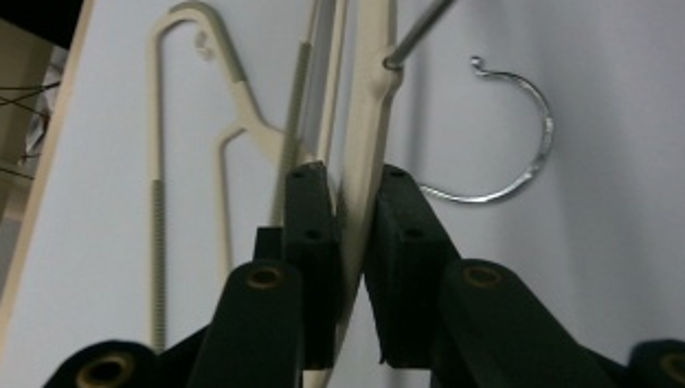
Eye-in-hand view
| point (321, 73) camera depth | 8.7 inches |
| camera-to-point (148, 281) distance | 9.9 inches |
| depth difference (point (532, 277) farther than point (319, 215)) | 2.3 inches |
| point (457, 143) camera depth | 6.7 inches |
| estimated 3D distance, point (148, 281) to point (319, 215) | 7.7 inches |
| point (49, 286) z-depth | 13.1 inches |
